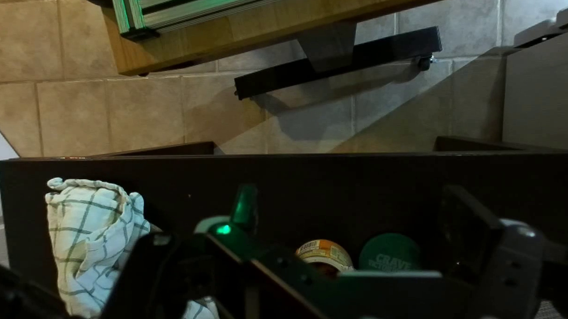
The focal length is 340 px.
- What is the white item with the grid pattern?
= A crumpled cloth
- Quick one: depth of the round green lid at (390, 253) (cm)?
= 44.0
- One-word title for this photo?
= Tabletop
- Give the depth of the orange tin at (325, 251) relative to the camera. Give it in cm.
= 41.6
- Say whether the spot at (422, 102) sits closer to the lens than the spot at (137, 14) does.
= no
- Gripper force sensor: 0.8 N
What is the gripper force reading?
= The gripper force reading is 0.8 N.
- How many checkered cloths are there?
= There is one checkered cloth.
- Tell me the distance from the viewpoint to the dark table at (379, 176). Give it in cm.
= 43.4
